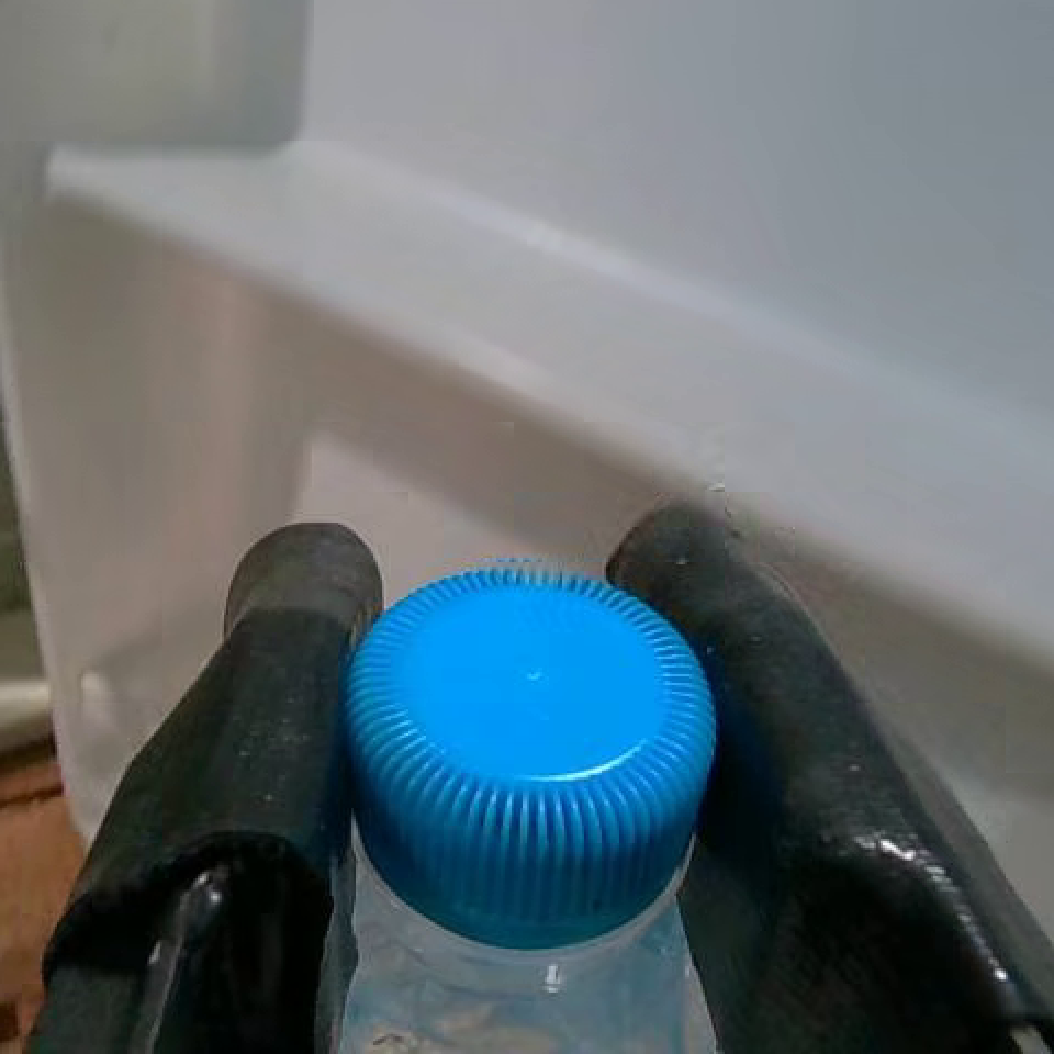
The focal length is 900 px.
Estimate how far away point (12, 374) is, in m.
0.285
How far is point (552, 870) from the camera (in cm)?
6.3
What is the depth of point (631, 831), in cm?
6.3
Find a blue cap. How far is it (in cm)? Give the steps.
Pixel: (534, 725)
Edge pixels: (352, 756), (710, 756)
Span in pixels = 710 - 352 = 358 px
Real span ~ 2.7 cm
Distance = focal length * real span / span in pixels = 900 * 2.7 / 358 = 6.8 cm
